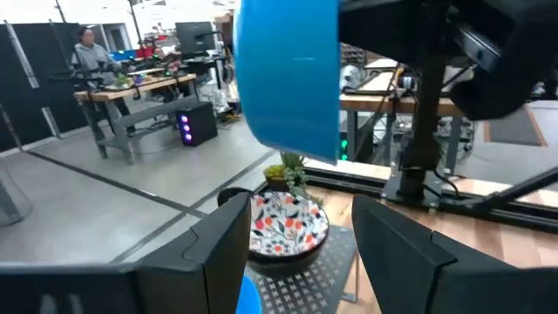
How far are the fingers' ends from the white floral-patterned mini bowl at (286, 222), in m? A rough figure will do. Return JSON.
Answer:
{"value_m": 0.29}
